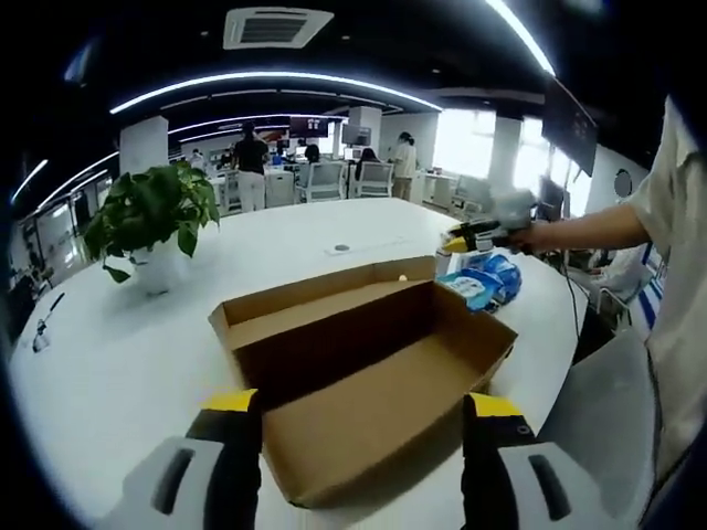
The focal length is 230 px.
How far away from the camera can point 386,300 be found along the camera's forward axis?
295 millimetres

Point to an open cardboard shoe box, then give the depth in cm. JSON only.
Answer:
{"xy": [369, 381], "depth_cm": 28.1}

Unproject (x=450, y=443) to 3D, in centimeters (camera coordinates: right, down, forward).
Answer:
(9.8, 17.8, 20.9)

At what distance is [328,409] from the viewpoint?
242mm

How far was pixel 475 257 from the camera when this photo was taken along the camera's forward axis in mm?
518

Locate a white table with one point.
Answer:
(143, 353)

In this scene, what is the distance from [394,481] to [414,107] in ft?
20.958

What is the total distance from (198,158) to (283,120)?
259.5 cm

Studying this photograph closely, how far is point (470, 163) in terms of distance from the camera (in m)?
4.023

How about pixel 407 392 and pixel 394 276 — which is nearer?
pixel 407 392

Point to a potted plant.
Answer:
(152, 226)

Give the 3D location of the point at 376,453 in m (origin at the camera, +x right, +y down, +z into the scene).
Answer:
(0.012, 0.173, 0.198)

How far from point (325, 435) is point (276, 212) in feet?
3.048

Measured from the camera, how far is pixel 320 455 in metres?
0.191

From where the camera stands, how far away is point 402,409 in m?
0.247

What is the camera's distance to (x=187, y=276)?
1.507ft

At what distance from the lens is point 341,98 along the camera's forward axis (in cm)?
422.5

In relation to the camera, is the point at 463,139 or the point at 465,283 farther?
the point at 463,139

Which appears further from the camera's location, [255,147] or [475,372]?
[255,147]

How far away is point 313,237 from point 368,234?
0.177 m
